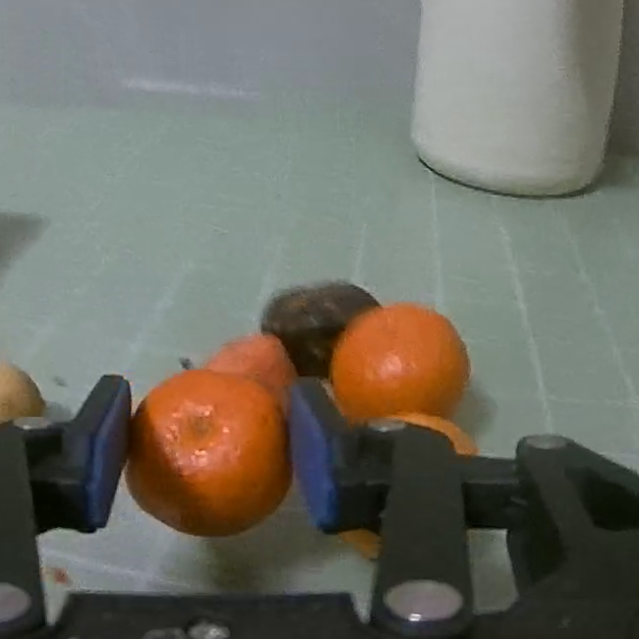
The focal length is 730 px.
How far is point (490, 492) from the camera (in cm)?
8.6
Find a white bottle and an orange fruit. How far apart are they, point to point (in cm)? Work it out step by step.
White bottle: pixel (520, 20), depth: about 37.1 cm
Orange fruit: pixel (400, 357), depth: about 20.2 cm
Difference in the image plane: about 19.0 cm
Depth difference = 37.1 - 20.2 = 16.9 cm
Total distance = sqrt(difference in the image plane^2 + depth difference^2) = sqrt(19.0^2 + 16.9^2) = 25.4 cm
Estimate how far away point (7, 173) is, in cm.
43.8
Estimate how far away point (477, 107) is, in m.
0.403
